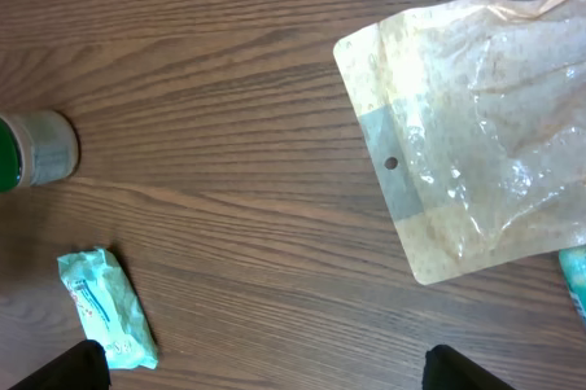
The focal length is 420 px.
Question: To get the wipes packet at [92, 276] out of the picture by the shortest sideways route, do I slide it right or left?
Answer: left

Question: In OpenGL-style texture coordinates with v = 0 at the bottom of the image, which has the smaller v, the green-lidded jar or the wipes packet at [92, 276]?
Answer: the wipes packet

Question: Scanning the photo from top to bottom, do you reach the green-lidded jar after the wipes packet at [92, 276]?
Answer: no

Question: For the shortest reach from an image edge to the green-lidded jar, should the arm enter from the left or right edge?
Answer: left

